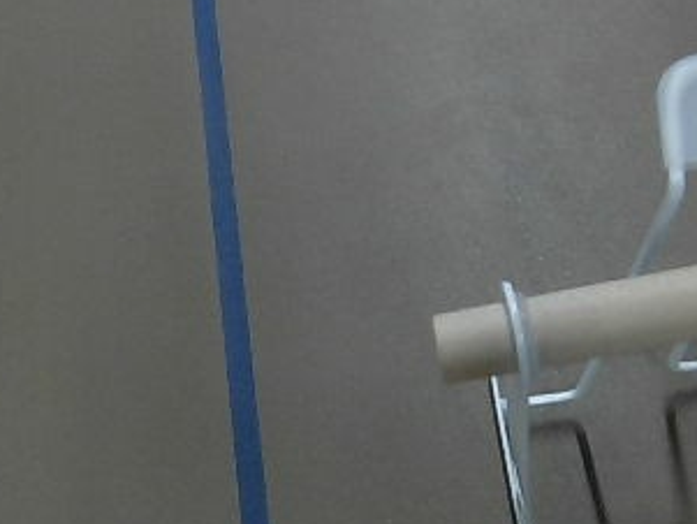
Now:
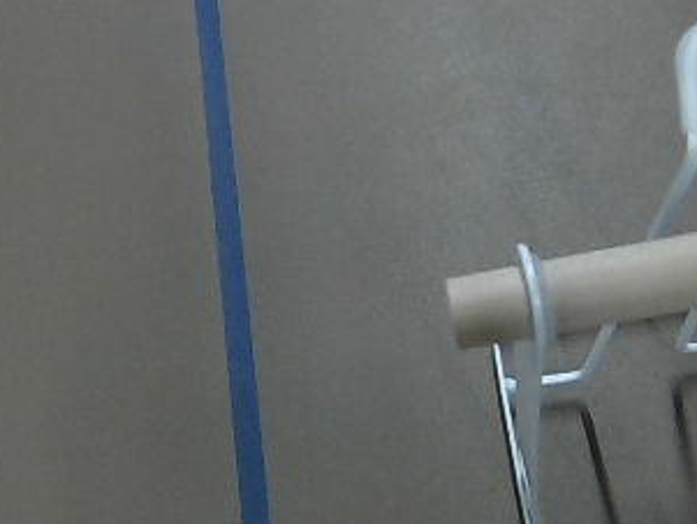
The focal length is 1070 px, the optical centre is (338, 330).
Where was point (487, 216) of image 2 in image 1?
[483, 237]
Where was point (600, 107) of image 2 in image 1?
[594, 129]
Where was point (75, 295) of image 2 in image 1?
[78, 317]
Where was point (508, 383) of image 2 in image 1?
[502, 404]
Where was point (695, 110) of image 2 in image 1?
[676, 147]
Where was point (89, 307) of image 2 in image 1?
[92, 329]
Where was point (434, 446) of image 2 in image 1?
[431, 465]
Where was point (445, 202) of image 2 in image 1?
[442, 224]
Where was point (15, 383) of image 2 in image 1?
[20, 405]
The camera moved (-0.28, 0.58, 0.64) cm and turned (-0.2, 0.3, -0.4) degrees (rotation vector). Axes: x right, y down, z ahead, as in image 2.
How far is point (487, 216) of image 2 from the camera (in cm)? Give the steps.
Match in image 1: (483, 237)
Lens distortion: small
Without the rotation = (483, 237) rotated by (0.2, -0.3, 0.4) degrees = (478, 234)
Disparity in y = 234 - 216 = 18 px
Pixels from centre = 234 - 330 = -96 px
Depth = (focal length * move down - pixels from centre * move ahead) / disparity = (1070 * 0.58 - (-96) * 0.64) / 18 = (620.6 - (-61.44)) / 18 = 682.04 / 18 = 37.9 cm
